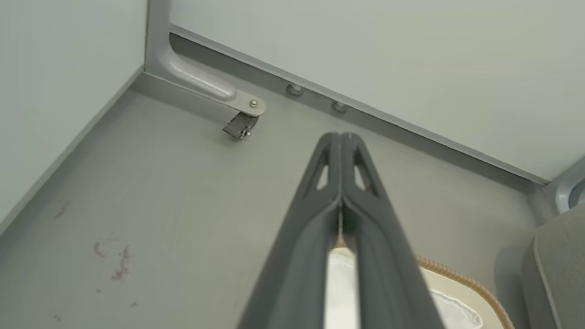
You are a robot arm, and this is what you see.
1. In this picture, how far from the camera is the spot at [83, 178]? A rough figure will do.
Depth: 55 cm.
2. depth from camera for the spot at [67, 58]
A rough figure will do.
38 cm, roughly.
3. The spot at [322, 78] is how far from the spot at [67, 58]? A rough figure will do.
Estimated: 45 cm.
4. How far is the spot at [238, 242] away from the spot at [548, 94]? A rough figure will do.
Approximately 65 cm.
5. Guess how far the spot at [238, 242] is from the lens. A rough figure will do.
Approximately 57 cm.
